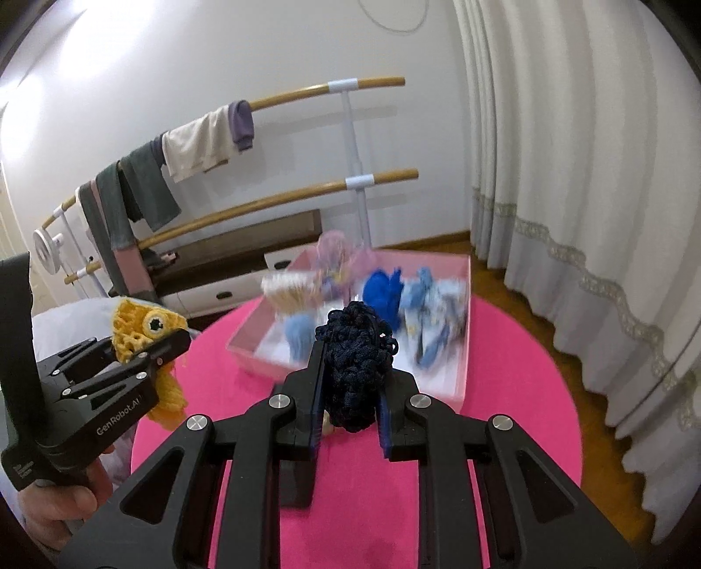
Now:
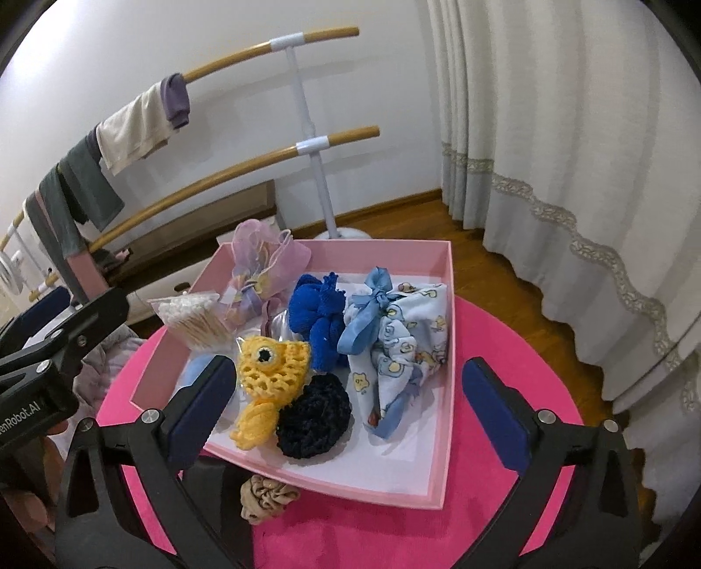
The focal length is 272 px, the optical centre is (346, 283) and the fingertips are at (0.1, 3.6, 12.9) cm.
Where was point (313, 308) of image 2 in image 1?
[382, 290]
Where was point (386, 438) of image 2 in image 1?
[426, 370]
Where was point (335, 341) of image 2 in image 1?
[395, 310]
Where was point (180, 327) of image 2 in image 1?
[278, 297]
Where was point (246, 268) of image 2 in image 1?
[327, 265]
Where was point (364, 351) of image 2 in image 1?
[415, 310]
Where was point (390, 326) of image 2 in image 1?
[431, 297]
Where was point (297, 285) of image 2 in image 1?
[372, 276]
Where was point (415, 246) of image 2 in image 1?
[447, 259]
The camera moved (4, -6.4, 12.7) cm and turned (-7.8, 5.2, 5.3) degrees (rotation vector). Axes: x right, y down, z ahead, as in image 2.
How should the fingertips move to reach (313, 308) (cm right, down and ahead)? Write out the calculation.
In image 1: (382, 290)
Lens distortion: small
Without the rotation = (382, 290) rotated by (7.8, -5.2, -5.3) degrees = (356, 251)
Disparity in y = 251 - 308 = -57 px
Pixels from centre = 251 - 283 = -32 px
Depth = (focal length · move down - pixels from centre · move ahead) / disparity = (272 · (-6.4) - (-32) · 12.7) / (-57) = (-1740.8 - (-406.4)) / (-57) = -1334.4 / (-57) = 23.4 cm
Right of the camera = (x - centre x) · depth / focal length = (313 - 346) · 23.4 / 272 = -2.8 cm
Down from the camera = (y - centre y) · depth / focal length = (308 - 283) · 23.4 / 272 = 2.2 cm
From the fingertips = (right, down, depth) - fingertips = (-2.8, 2.2, 23.4) - (0.1, 3.6, 12.9) = (-2.9, -1.4, 10.5) cm
Between the fingers? no
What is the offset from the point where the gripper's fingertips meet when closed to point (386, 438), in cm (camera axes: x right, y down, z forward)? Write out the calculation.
In image 1: (426, 370)
Lens distortion: too large to triangulate
Depth by eye ≈ 17.3 cm
Right of the camera ≈ 2.9 cm
Down from the camera ≈ 11.3 cm
From the fingertips = (right, down, depth) - fingertips = (2.9, 11.3, 17.3) - (0.1, 3.6, 12.9) = (2.8, 7.7, 4.4) cm
Between the fingers? no
